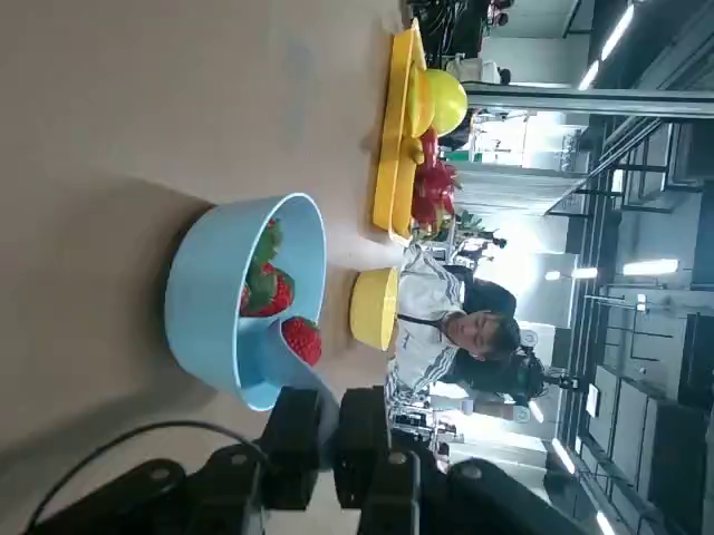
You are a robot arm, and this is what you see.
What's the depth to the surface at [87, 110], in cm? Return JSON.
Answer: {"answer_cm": 15.7}
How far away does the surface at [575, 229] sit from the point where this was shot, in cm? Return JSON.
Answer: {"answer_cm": 610.6}
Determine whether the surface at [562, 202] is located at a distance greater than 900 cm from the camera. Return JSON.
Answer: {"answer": false}
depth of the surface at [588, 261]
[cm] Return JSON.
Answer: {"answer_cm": 610.9}
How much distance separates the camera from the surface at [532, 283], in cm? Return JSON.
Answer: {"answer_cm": 623.5}
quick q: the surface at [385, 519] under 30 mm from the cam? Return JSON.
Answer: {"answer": false}
